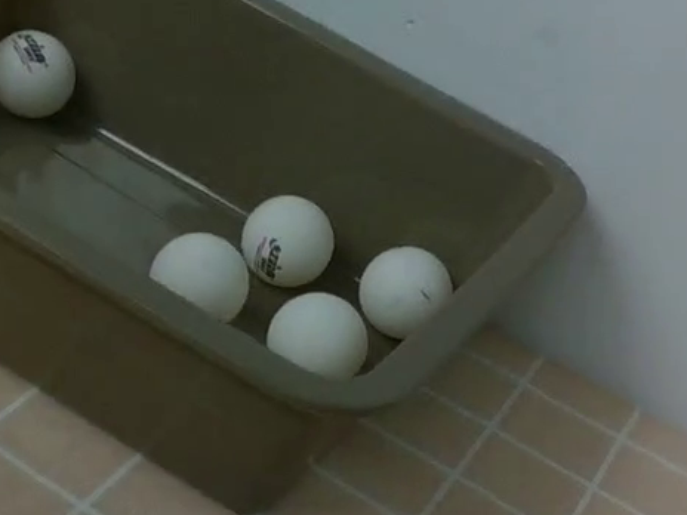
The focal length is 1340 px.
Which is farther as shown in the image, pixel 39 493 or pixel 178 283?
pixel 178 283

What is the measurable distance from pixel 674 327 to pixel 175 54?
10.03 inches

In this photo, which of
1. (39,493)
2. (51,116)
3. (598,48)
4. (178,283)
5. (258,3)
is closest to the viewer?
(39,493)

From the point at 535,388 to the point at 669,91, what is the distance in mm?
140

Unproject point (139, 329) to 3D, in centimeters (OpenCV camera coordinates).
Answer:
(-6.6, 2.3, 42.9)

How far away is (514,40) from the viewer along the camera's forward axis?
570 millimetres

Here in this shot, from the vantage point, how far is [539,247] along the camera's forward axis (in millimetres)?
506

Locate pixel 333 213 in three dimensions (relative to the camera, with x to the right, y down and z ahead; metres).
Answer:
(-0.004, -0.020, 0.608)

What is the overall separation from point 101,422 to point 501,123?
0.729 ft

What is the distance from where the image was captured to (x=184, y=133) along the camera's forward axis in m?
0.629

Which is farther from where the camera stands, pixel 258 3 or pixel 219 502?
pixel 258 3

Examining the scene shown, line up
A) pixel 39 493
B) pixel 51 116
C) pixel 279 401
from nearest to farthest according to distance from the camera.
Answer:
1. pixel 279 401
2. pixel 39 493
3. pixel 51 116

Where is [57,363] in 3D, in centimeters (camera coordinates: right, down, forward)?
(-10.2, 3.7, 47.1)

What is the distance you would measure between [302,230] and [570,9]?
141 mm

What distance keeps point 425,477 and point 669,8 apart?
20.6 centimetres

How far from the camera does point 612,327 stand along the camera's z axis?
60.0cm

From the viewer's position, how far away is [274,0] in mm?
605

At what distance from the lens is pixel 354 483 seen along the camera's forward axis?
0.505 metres

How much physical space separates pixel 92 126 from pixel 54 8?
58 millimetres

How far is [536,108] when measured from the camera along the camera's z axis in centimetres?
57.7

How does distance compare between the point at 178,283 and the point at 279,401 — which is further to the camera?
the point at 178,283

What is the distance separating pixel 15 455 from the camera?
1.515 feet

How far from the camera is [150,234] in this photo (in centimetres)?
59.1
